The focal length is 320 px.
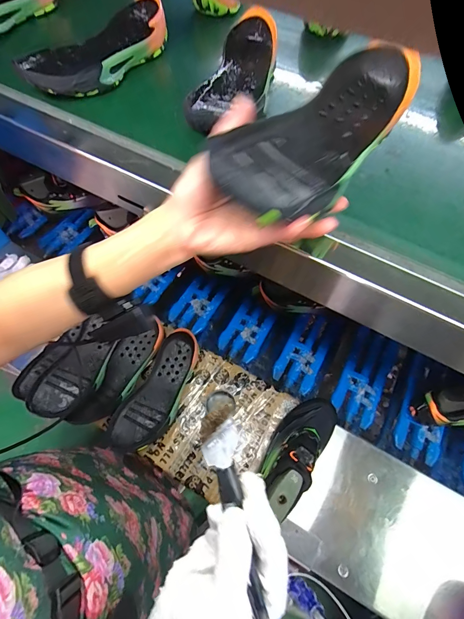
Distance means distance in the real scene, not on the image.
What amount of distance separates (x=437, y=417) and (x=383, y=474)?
150mm

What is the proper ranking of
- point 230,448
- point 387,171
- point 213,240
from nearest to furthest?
1. point 230,448
2. point 213,240
3. point 387,171

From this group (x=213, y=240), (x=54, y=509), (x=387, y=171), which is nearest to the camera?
(x=213, y=240)

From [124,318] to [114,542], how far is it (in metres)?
0.27

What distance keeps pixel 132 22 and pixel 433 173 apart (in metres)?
0.51

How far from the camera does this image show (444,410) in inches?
23.66

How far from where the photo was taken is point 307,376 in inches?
27.49

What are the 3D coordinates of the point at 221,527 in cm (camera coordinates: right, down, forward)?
(-0.8, 16.6, 24.1)

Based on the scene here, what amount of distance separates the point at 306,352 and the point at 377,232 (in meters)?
0.40

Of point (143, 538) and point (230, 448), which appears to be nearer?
point (230, 448)

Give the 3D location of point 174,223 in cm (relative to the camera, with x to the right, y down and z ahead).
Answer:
(-5.4, -8.0, 29.3)

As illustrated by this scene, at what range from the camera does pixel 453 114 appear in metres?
0.49

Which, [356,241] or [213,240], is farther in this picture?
[356,241]

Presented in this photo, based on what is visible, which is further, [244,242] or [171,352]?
[171,352]

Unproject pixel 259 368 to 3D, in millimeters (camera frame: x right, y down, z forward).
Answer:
(80, 168, 906)

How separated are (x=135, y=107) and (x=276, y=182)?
382 millimetres

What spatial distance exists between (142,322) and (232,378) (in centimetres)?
35.4

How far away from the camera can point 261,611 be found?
9.40 inches

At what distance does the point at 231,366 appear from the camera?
66.5 cm

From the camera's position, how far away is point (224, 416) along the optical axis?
266 millimetres

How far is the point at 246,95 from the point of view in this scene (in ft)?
1.48

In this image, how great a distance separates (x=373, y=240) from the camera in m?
0.36

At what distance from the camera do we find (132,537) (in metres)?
0.41
